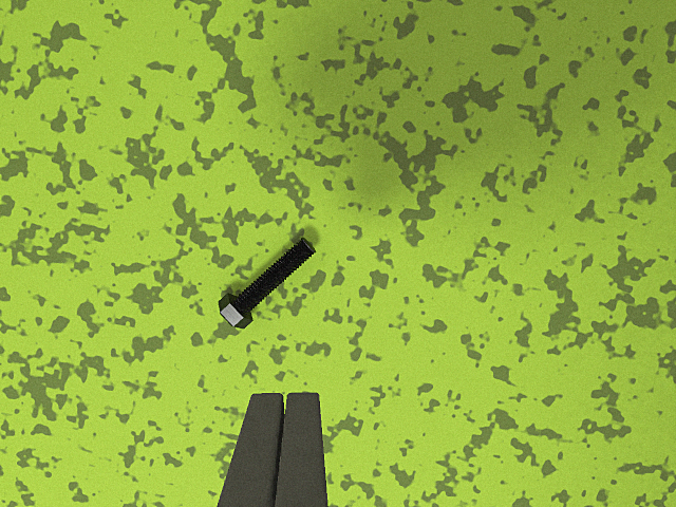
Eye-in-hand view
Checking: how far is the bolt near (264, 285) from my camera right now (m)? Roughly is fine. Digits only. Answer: 0.18
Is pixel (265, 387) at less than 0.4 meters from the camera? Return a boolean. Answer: true
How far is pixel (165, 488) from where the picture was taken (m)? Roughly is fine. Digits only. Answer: 0.20
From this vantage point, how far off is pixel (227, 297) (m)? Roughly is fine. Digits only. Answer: 0.18
